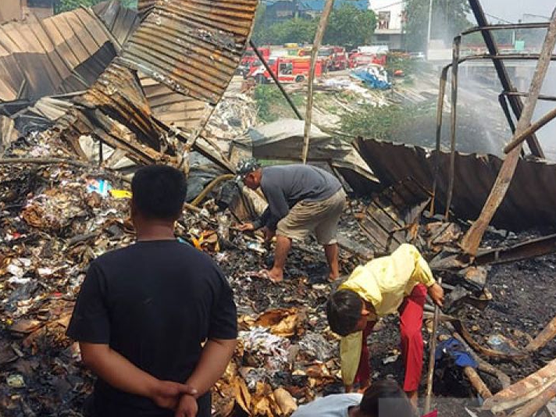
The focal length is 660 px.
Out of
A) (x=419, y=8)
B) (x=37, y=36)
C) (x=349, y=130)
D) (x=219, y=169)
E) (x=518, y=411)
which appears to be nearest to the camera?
(x=518, y=411)

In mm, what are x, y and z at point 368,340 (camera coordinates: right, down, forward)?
(617, 909, 4673)

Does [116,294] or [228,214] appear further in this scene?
[228,214]

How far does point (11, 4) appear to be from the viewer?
30070 mm

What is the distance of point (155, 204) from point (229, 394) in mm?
2123

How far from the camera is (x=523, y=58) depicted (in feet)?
19.6

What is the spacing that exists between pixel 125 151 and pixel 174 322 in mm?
5964

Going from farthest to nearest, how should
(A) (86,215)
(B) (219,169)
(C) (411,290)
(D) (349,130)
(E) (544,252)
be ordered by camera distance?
(D) (349,130)
(B) (219,169)
(A) (86,215)
(E) (544,252)
(C) (411,290)

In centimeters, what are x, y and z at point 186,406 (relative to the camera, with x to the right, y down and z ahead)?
(-27, 57, 193)

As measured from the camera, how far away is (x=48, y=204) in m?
6.29

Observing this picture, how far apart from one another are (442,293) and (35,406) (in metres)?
2.37

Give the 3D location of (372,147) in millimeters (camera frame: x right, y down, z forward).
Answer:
(1124, -740, 7984)

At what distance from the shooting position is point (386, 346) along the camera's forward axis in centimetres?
469

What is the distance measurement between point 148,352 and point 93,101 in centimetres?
587

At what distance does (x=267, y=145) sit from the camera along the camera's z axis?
840cm

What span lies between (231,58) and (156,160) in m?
1.49

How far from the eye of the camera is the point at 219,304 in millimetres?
1994

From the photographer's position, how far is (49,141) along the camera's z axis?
7735 millimetres

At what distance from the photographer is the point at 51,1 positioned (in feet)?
112

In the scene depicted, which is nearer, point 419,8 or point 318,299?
point 318,299

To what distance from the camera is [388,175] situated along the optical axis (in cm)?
812

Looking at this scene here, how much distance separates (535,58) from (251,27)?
3167 mm

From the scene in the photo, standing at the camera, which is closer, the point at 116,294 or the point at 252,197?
the point at 116,294
